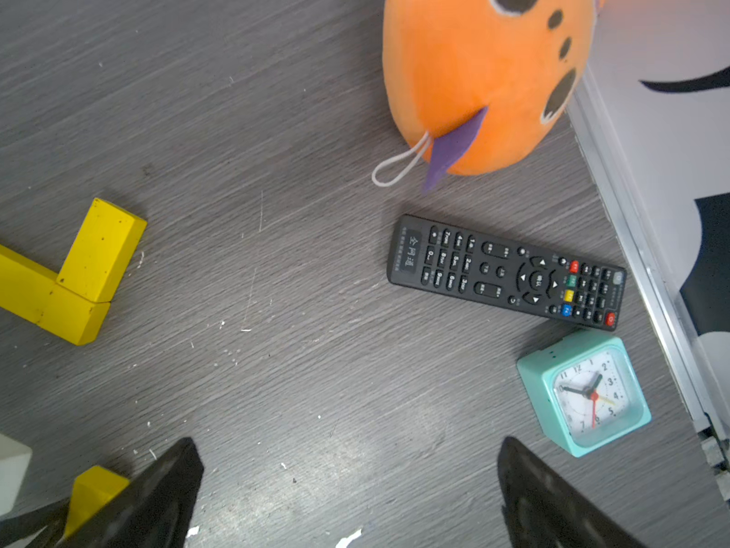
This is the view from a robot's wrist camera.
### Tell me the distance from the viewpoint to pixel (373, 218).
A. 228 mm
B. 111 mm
A.

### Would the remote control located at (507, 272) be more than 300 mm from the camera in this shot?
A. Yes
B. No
B.

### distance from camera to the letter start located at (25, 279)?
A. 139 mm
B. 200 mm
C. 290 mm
B.

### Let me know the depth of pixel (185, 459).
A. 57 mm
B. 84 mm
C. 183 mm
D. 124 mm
B.

